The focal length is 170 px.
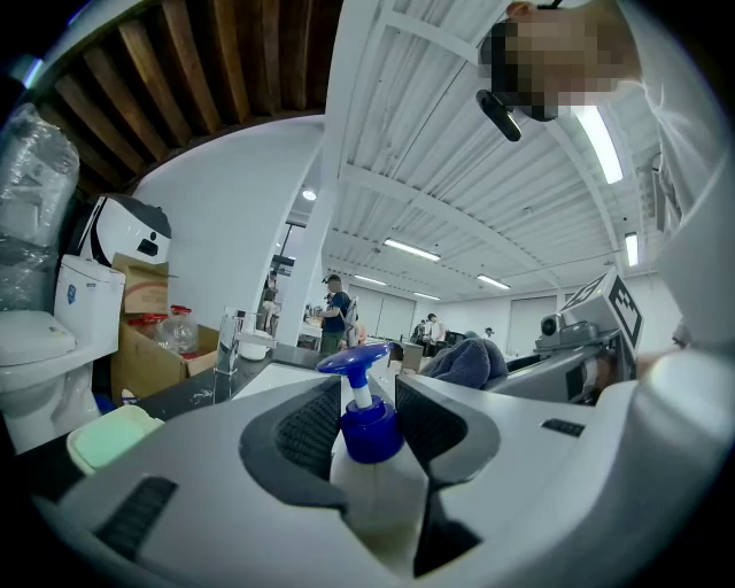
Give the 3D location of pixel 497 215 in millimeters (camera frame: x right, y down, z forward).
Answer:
(1932, -1158, 2089)

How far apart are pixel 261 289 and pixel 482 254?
3909mm

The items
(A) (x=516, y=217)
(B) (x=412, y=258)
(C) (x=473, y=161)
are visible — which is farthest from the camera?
(B) (x=412, y=258)

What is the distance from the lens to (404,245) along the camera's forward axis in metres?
3.055

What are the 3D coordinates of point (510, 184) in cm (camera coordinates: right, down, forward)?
(171.6, -131.0, 152.3)

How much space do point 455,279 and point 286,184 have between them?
4.489 metres

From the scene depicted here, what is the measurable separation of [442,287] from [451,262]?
942mm

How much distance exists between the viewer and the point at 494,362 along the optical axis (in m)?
0.099

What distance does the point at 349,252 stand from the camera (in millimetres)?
4249

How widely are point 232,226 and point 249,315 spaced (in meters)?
1.017

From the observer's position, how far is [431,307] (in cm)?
517.7

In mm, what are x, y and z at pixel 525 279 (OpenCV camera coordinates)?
(3856, -334, 3370)

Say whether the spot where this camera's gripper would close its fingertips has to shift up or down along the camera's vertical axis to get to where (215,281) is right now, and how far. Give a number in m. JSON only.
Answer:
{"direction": "up", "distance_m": 0.128}

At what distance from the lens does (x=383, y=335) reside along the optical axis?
4663 mm

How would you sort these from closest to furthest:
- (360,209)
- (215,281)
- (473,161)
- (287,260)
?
(215,281) < (473,161) < (360,209) < (287,260)

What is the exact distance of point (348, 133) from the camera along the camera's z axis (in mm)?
1319

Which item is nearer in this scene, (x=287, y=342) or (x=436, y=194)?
(x=287, y=342)

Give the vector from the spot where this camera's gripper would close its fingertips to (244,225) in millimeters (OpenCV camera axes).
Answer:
(-870, -528, 911)

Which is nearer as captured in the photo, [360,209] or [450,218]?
[450,218]

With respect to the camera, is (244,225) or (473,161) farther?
(473,161)

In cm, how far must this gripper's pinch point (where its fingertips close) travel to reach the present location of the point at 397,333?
487.4

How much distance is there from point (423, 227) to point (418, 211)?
462 millimetres

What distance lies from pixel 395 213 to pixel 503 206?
1652 millimetres

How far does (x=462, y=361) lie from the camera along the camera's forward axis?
101mm

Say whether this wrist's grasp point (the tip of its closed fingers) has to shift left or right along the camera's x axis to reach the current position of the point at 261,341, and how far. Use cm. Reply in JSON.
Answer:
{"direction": "left", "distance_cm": 28.1}

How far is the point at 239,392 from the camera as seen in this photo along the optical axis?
12.06 inches

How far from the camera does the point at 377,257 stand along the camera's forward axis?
4.298 metres
